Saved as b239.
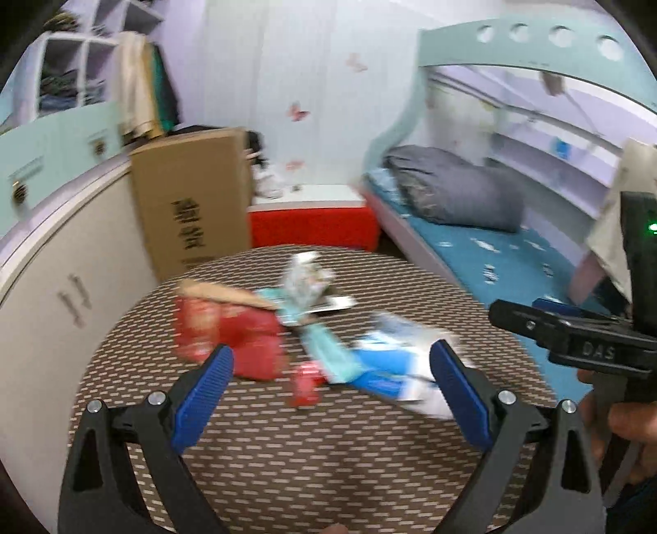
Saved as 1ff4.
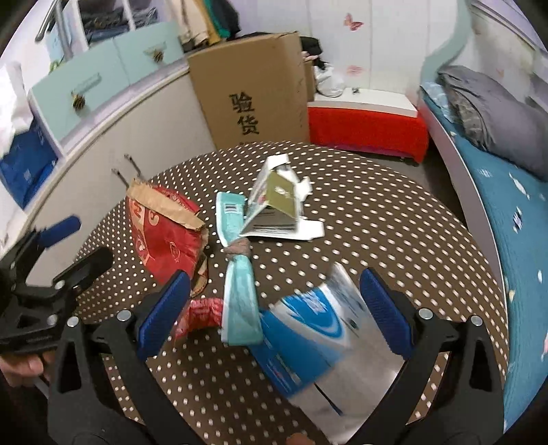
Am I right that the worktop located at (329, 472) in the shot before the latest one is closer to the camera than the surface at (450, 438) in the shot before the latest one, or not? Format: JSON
{"value": true}

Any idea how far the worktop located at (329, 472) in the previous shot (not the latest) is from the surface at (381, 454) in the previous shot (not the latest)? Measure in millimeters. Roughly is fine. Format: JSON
{"value_mm": 48}

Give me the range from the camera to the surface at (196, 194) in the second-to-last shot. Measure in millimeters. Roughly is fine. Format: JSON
{"value_mm": 812}

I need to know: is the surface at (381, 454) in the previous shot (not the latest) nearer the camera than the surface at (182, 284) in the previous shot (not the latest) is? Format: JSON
{"value": true}

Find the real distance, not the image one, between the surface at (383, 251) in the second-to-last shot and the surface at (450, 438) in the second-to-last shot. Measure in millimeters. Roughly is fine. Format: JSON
{"value_mm": 1607}

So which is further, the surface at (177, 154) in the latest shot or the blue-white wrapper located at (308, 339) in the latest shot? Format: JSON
{"value": "surface at (177, 154) in the latest shot"}

